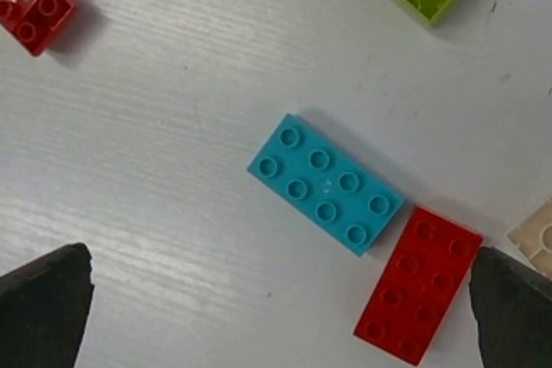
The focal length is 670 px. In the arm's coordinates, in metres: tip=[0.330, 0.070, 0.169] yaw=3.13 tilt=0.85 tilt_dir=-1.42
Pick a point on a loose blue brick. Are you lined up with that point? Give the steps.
Loose blue brick: at (328, 184)
Going straight down, the gripper lands at: (350, 209)
Offset right in the picture ≈ -0.010 m
Offset up in the picture ≈ 0.010 m
Picture right, in the arm's axes = (cos(yaw), sin(yaw)) = (cos(3.13), sin(3.13)) = (-1.000, 0.012)
Picture up, in the arm's axes = (-sin(yaw), cos(yaw)) = (-0.012, -1.000)
Move = offset right × picture right + offset up × picture up = -0.010 × (-1.000, 0.012) + 0.010 × (-0.012, -1.000) = (0.010, -0.010) m
Goal = tip + move = (0.330, 0.070) + (0.010, -0.010) = (0.340, 0.060) m
Length of the move = √(0.010² + (-0.010)²) = 0.014 m
Lined up (within 0.02 m)? 0.014 < 0.02, so yes
